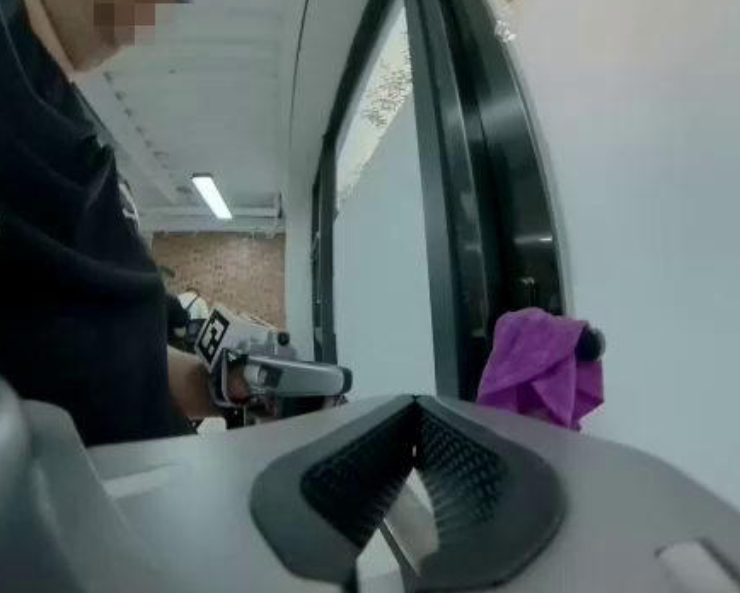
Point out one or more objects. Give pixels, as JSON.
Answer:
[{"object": "cloth", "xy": [543, 367]}]

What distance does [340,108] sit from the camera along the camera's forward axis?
77.65 inches

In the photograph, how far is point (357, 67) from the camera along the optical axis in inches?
59.20

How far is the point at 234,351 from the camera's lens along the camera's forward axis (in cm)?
27.1

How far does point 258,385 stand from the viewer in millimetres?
264

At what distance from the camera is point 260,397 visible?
0.891ft
